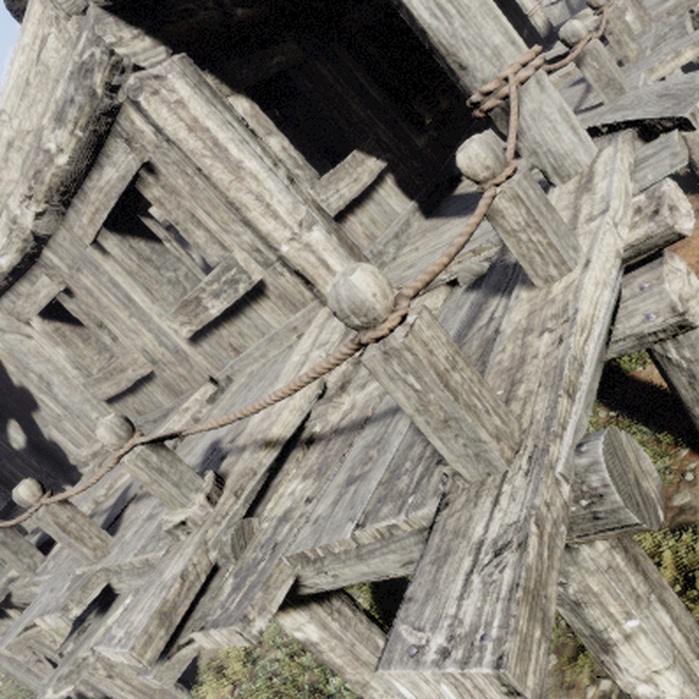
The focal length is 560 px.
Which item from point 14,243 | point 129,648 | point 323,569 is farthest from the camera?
point 14,243

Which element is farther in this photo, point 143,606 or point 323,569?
point 143,606

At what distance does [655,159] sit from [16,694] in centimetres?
1494

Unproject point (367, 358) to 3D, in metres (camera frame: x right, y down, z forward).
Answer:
(0.06, 0.03, 1.77)

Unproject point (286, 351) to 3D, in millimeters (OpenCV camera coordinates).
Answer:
(-562, 37, 5431)

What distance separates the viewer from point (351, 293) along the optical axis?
1676mm

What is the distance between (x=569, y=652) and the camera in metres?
3.83

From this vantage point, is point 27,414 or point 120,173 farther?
point 27,414

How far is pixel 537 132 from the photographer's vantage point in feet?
11.0

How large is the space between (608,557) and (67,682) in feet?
12.8

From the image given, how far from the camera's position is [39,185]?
220 inches

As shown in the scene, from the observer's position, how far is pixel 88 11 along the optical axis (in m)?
4.32

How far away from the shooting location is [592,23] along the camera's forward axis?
1024 centimetres

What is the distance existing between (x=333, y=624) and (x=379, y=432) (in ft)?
4.89

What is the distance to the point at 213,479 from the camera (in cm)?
349

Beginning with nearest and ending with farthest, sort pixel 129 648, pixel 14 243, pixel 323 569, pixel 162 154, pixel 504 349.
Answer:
pixel 504 349 < pixel 323 569 < pixel 129 648 < pixel 162 154 < pixel 14 243

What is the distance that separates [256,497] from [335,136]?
376 centimetres

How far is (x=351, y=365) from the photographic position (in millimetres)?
4108

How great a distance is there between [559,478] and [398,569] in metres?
0.96

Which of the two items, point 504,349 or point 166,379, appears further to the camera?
point 166,379

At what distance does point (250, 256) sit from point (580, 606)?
12.9 ft

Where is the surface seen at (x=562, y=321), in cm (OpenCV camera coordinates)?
(85, -11, 216)

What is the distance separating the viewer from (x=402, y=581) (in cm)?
567
